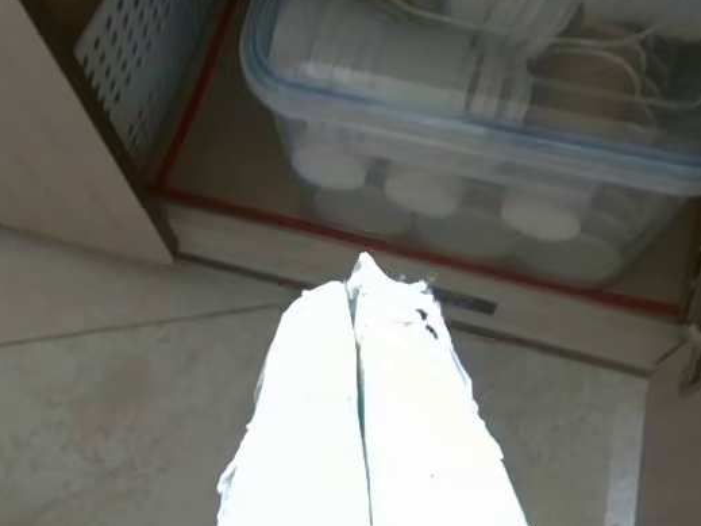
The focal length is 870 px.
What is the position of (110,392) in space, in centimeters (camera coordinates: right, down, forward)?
(-21.8, 11.7, 76.6)

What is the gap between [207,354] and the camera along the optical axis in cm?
77.7

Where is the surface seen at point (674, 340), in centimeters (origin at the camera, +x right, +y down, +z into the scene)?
(24.0, 5.9, 66.5)

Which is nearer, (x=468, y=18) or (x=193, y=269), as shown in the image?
(x=468, y=18)

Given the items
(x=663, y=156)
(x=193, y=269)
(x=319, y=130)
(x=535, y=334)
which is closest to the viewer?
(x=663, y=156)

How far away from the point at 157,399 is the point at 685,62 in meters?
0.491

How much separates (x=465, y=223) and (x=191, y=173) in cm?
25.7

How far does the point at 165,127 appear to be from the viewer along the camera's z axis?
2.457 ft

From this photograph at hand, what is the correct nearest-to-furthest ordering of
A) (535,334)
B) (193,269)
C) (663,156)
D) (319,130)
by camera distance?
(663,156), (319,130), (535,334), (193,269)

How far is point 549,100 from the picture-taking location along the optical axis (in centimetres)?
53.4

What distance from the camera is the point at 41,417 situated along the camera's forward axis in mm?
758

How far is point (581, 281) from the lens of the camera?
68.6cm

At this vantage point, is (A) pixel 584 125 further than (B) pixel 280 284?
No

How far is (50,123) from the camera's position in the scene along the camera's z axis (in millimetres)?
535

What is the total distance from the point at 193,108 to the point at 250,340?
21.2cm

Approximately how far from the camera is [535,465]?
0.735 metres

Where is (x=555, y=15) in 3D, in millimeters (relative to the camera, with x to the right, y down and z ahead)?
(125, -151, 565)

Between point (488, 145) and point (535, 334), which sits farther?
point (535, 334)

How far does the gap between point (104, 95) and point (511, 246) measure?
0.316m

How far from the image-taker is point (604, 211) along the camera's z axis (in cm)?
57.9

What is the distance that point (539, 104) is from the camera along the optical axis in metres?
0.531

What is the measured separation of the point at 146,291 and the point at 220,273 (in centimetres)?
7.1

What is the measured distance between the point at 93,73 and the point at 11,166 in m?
0.101
